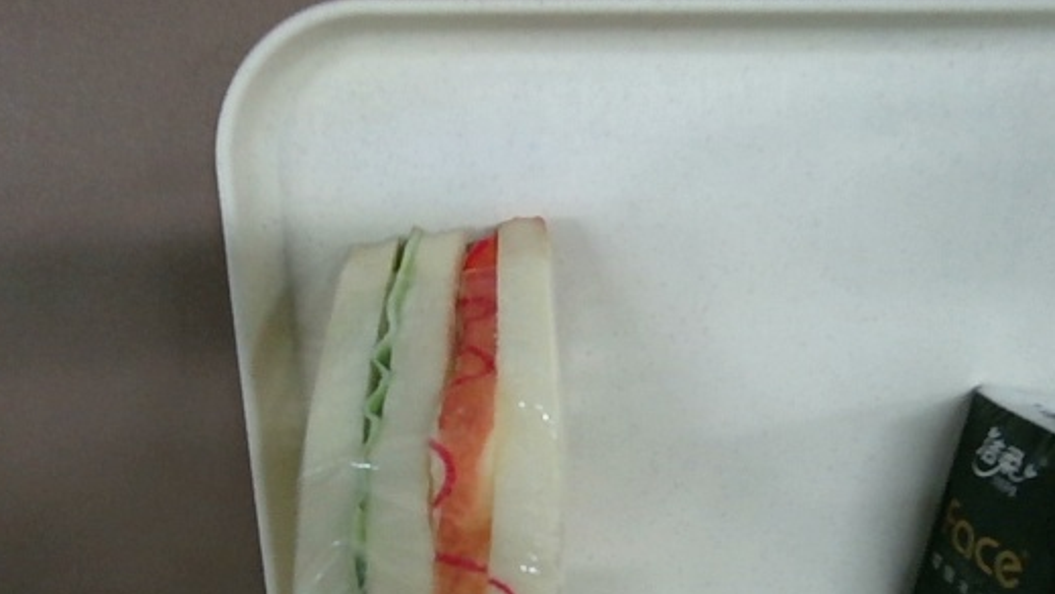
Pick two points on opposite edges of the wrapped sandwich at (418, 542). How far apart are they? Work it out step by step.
Actual size ~ 4.4 cm
Edge pixels: (297, 539), (559, 546)
Apparent size = sqrt((559 - 297)**2 + (546 - 539)**2) = 262 px
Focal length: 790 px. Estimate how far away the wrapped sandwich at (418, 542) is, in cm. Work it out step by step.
Depth = focal length * actual size / apparent size = 790 * 4.4 / 262 = 13.3 cm
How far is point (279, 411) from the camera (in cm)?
19.8
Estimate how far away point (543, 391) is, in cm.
14.2
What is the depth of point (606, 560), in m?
0.213
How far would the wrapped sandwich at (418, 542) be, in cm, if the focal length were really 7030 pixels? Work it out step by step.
Depth = focal length * actual size / apparent size = 7030 * 4.4 / 262 = 118.1 cm
